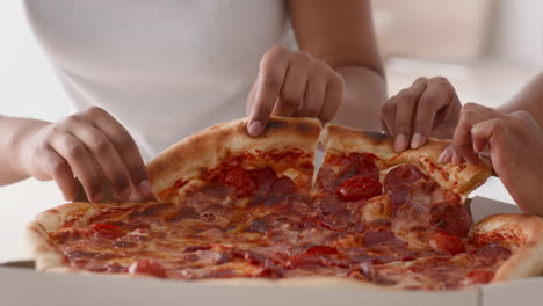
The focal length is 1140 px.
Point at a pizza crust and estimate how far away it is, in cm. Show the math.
Pixel: (308, 141)
Endpoints: (40, 215), (541, 218)
Size in the image = sqrt((541 - 40)**2 + (218 - 215)**2) = 501 px
Physical size ~ 35.0 cm
Distance from the camera = focal length * physical size / size in the image = 1140 * 35.0 / 501 = 79.6 cm
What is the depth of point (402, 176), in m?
0.78
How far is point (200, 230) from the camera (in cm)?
72.9
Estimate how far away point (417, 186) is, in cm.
77.0
